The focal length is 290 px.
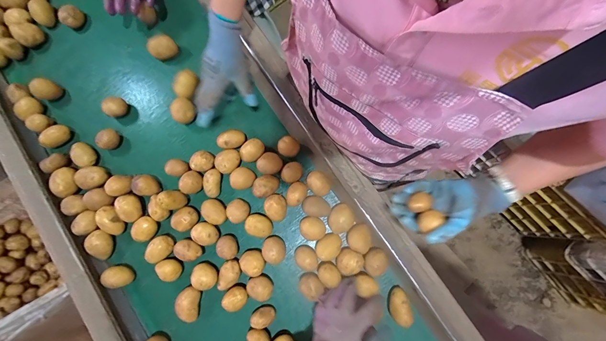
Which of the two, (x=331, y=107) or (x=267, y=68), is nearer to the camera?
(x=331, y=107)

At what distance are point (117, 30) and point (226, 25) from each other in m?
0.347

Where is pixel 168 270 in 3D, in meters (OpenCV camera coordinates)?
(-0.260, 0.194, 0.554)

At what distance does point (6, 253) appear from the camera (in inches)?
34.20

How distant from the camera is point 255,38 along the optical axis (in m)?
0.596

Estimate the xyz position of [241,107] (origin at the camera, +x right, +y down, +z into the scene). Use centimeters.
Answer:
(-13.1, -13.5, 61.5)

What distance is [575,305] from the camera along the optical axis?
1.569 metres

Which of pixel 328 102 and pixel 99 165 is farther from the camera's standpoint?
pixel 99 165

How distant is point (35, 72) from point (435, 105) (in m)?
0.850

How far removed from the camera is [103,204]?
0.589 metres

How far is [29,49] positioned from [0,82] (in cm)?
10.0

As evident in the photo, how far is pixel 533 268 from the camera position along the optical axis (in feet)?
5.261

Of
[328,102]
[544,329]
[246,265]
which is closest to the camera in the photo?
[328,102]

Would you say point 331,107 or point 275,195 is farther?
point 275,195

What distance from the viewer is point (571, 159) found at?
40.4cm

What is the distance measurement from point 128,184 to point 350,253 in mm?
473

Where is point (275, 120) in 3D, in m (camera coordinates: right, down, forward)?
(-0.059, -0.107, 0.611)

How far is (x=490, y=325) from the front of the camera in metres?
0.839

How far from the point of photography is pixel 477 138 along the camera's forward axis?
27.7 cm

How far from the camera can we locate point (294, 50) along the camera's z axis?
1.299 feet

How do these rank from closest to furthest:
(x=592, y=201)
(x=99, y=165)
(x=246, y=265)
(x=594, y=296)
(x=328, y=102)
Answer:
(x=328, y=102) → (x=246, y=265) → (x=99, y=165) → (x=592, y=201) → (x=594, y=296)

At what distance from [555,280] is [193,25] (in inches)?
81.18

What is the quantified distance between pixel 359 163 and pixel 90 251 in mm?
560
